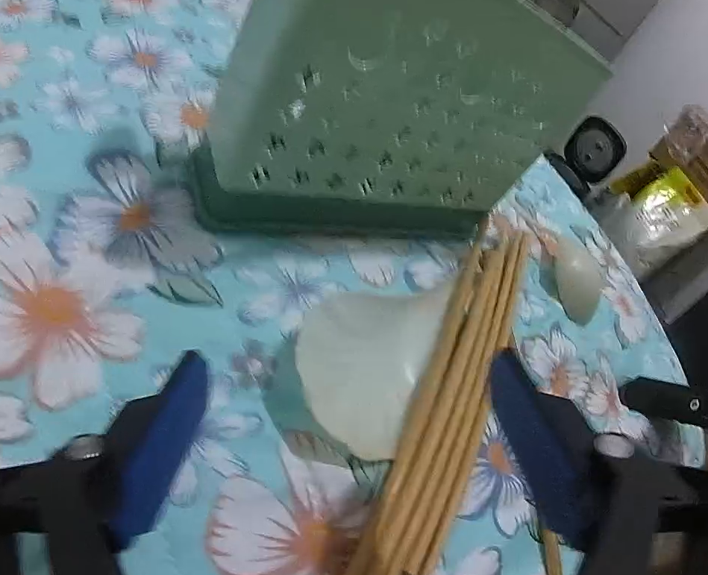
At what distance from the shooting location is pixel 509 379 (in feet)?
0.362

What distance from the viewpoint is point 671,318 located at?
5.669ft

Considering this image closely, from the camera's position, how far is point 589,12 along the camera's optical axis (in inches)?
61.51

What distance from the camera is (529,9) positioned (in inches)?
5.81

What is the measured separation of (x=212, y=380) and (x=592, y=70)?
0.739ft

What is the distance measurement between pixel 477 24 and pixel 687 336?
70.43 inches

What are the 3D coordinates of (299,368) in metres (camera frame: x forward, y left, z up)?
(0.143, 0.017, -0.026)

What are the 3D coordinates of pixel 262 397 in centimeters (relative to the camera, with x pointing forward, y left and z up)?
(15.3, 3.1, -3.8)

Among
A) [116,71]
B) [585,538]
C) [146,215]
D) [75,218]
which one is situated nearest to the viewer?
[585,538]

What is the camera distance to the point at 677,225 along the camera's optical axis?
134.5cm

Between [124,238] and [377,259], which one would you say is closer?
[124,238]

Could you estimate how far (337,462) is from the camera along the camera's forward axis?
0.150 meters

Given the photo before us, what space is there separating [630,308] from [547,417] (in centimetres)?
32.2

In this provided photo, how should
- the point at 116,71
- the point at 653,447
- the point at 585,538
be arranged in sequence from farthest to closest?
the point at 653,447 → the point at 116,71 → the point at 585,538

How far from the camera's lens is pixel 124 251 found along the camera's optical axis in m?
0.157

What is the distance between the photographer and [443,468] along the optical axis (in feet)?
0.541

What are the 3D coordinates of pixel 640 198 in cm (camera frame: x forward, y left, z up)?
(144.7, -107.0, 30.5)

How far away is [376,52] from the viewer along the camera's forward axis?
0.146 metres

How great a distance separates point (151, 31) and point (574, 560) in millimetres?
386

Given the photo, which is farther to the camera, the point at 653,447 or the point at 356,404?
the point at 653,447

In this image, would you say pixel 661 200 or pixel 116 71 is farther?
pixel 661 200

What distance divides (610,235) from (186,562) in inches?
57.01

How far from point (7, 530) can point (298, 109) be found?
0.156 m
